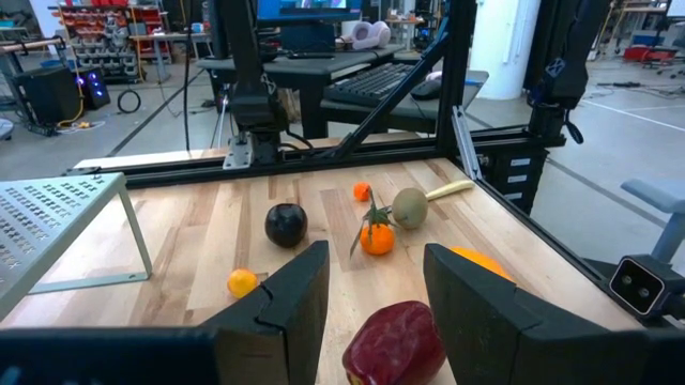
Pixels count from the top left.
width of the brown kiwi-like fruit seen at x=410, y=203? 0.049 m
